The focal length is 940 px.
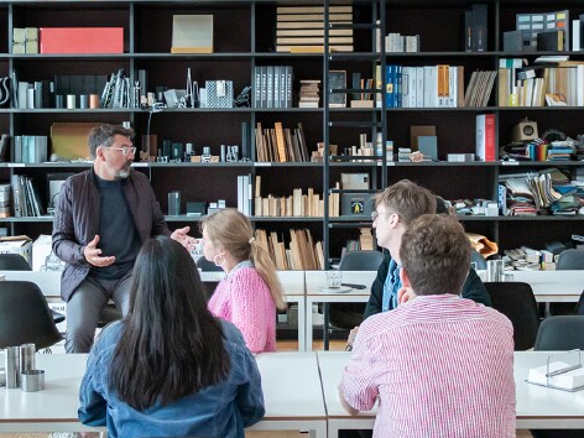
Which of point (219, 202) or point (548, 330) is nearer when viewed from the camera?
point (548, 330)

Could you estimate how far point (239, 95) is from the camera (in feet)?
23.9

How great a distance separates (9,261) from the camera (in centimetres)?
579

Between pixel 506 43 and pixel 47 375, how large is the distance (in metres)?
4.85

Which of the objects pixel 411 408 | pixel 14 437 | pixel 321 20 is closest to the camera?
pixel 411 408

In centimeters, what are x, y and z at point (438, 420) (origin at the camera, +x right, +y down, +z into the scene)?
(36, 49, 233)

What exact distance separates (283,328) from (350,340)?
3792 millimetres

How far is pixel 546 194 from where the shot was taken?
23.3 ft

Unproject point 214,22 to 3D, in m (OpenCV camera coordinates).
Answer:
(-0.61, -1.55, 7.39)

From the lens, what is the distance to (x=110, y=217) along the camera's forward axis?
5.13 meters

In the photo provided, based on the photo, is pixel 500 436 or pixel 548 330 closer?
pixel 500 436

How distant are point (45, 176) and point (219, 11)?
1.88 metres

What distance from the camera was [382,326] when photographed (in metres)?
2.46

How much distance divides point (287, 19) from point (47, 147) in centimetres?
208

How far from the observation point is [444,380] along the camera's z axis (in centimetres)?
234

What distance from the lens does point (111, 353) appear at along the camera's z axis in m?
2.51

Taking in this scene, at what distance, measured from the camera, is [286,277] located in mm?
5382

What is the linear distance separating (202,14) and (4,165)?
6.23 ft

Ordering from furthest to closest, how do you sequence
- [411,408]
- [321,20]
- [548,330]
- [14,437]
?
1. [321,20]
2. [14,437]
3. [548,330]
4. [411,408]

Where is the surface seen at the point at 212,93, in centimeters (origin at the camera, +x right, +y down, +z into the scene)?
(-60, -95, 706)

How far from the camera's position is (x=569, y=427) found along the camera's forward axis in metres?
2.75

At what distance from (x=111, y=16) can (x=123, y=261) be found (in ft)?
9.74

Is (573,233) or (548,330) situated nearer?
(548,330)
